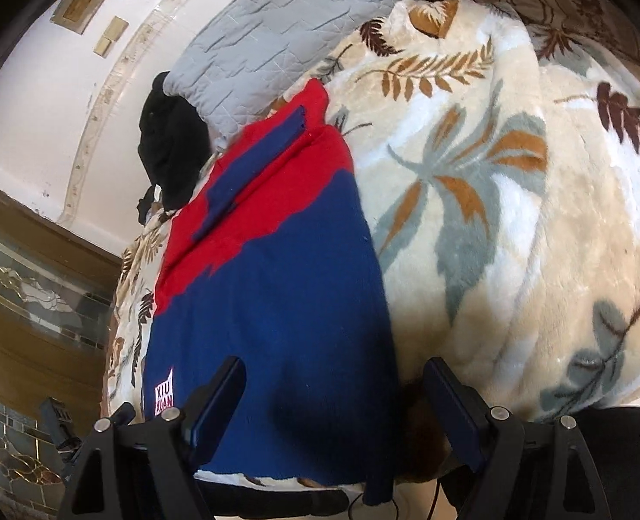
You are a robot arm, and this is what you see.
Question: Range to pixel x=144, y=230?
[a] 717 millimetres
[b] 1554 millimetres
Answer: a

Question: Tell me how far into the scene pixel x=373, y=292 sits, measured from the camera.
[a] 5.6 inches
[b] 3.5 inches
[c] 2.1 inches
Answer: a

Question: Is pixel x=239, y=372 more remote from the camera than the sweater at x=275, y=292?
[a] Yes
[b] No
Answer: b

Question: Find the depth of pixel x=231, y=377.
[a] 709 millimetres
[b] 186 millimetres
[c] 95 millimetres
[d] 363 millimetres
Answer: c

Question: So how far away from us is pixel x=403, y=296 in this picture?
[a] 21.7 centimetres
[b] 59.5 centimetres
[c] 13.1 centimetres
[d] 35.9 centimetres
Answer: c

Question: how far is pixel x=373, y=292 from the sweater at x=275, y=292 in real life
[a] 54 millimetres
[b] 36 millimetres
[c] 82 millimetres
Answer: c

